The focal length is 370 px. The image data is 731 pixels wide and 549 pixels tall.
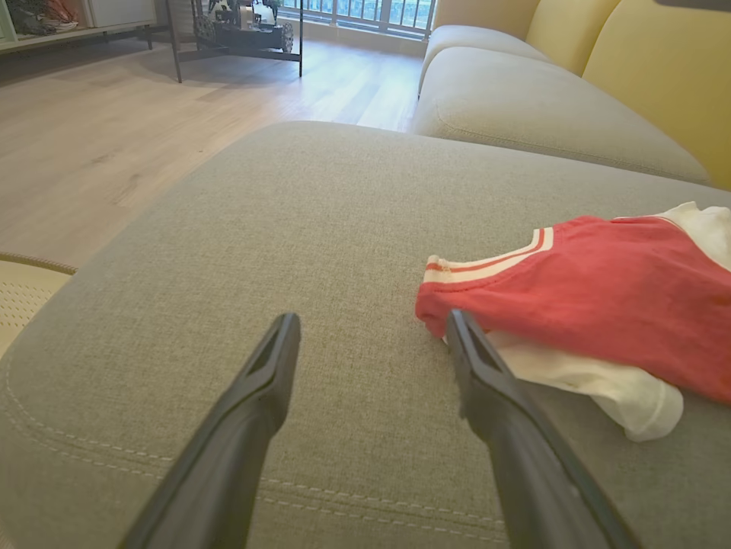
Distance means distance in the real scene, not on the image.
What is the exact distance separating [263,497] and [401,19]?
368.8cm

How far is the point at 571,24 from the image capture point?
150.2 cm

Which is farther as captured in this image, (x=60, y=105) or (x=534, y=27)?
(x=534, y=27)

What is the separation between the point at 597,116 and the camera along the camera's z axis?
2.584 ft

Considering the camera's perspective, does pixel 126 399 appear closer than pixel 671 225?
Yes

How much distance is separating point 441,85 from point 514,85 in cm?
19.1

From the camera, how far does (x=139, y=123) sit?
4.386ft

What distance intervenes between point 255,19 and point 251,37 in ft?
0.815

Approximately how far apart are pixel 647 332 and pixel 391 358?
0.137 metres

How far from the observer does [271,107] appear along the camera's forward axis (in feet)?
5.317

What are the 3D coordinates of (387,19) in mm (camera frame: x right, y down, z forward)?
(181, -2181, 3078)

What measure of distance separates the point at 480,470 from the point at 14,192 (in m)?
1.275

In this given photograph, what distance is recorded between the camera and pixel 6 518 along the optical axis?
7.26 inches

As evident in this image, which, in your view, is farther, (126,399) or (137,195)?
(137,195)

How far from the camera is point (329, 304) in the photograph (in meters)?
0.225

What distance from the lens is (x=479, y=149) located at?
44.5 cm

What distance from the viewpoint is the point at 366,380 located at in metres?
0.195

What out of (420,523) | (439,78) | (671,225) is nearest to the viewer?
(420,523)

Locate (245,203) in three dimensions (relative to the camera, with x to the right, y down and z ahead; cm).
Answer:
(-9.9, -5.8, 30.4)

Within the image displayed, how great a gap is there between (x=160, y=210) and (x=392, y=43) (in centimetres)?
337.2

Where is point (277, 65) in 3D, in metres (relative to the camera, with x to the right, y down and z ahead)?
(-0.534, -1.258, 2.193)

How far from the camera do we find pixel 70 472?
171mm

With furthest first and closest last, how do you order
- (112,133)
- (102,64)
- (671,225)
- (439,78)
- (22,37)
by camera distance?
(102,64), (22,37), (112,133), (439,78), (671,225)
